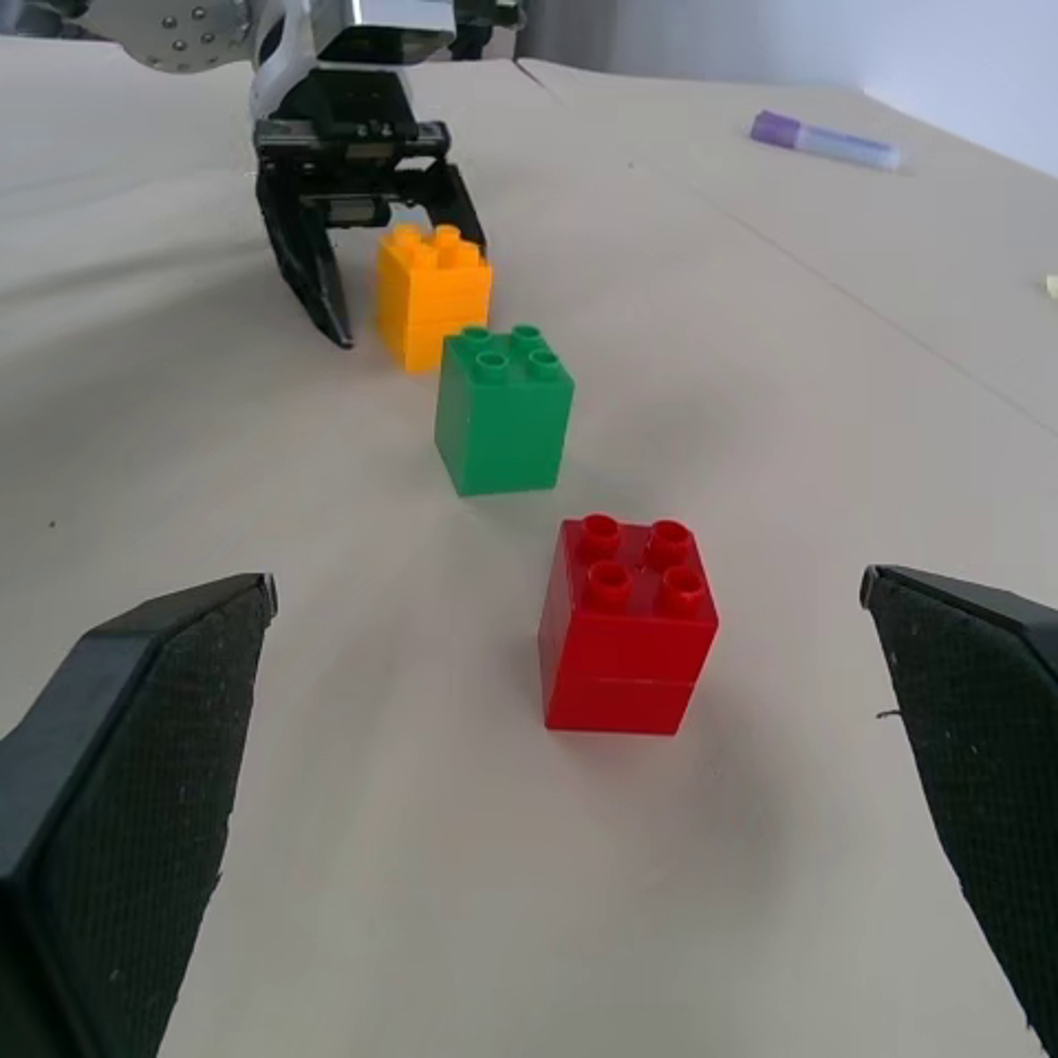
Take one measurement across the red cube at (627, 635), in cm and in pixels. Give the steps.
Real size ≈ 4.7 cm
Endpoints: (623, 731), (633, 522)
Size in pixels = √((633 − 623)² + (731 − 522)²) = 209 px
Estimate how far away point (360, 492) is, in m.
0.25
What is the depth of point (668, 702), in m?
0.19
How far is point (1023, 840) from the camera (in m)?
0.07
